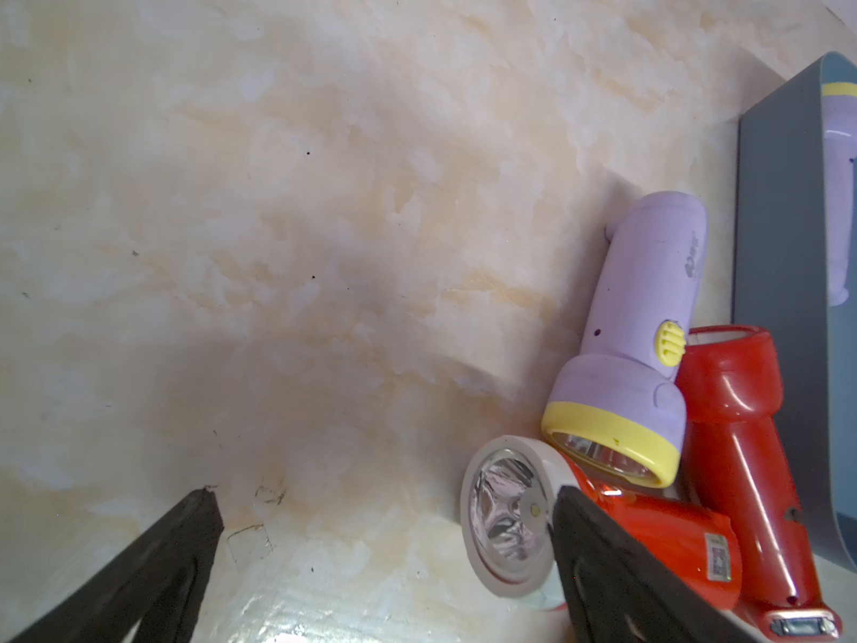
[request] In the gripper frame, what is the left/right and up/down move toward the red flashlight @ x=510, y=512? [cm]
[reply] right by 4.4, then down by 2.2
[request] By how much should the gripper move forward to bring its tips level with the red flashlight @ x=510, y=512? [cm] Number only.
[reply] 1.6
